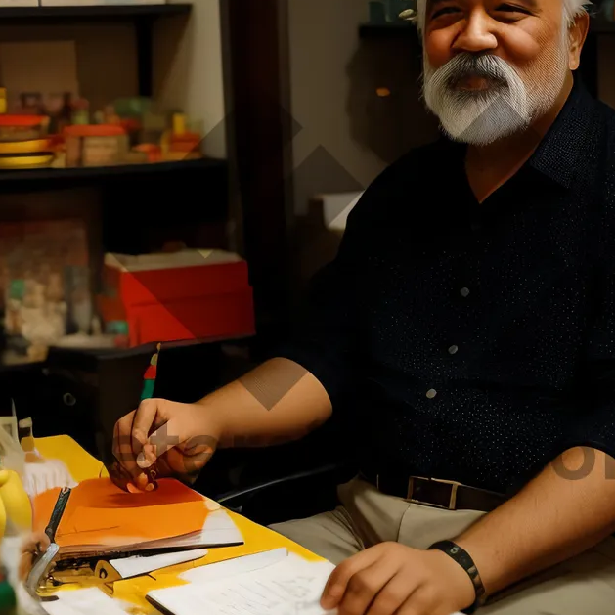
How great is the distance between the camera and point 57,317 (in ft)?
11.1

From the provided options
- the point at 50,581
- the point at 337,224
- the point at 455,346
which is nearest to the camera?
the point at 50,581

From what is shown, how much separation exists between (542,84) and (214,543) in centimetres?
95

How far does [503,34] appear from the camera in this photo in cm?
218

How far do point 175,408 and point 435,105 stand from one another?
69cm

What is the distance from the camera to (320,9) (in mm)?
3610

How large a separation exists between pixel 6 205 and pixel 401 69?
1.18 metres

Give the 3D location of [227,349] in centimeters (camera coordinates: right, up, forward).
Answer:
(-21, -11, 342)

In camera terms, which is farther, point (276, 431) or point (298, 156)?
point (298, 156)

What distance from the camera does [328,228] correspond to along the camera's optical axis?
3409 millimetres

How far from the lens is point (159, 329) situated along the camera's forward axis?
331cm

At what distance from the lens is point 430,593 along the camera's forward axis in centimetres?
151

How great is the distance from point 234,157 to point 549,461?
1654 mm

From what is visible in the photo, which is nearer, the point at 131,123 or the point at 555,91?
the point at 555,91

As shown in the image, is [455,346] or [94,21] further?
[94,21]

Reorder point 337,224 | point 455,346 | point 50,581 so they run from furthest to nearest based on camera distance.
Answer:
point 337,224 → point 455,346 → point 50,581

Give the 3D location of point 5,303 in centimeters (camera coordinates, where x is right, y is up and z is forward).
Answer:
(-77, 1, 336)

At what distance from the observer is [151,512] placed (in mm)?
1823

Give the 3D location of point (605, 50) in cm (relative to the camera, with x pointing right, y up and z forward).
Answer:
(73, 63, 314)

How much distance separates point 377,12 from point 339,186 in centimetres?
51

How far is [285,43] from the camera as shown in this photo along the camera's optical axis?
11.1 feet

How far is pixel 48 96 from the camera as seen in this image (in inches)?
137

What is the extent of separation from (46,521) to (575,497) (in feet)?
2.40
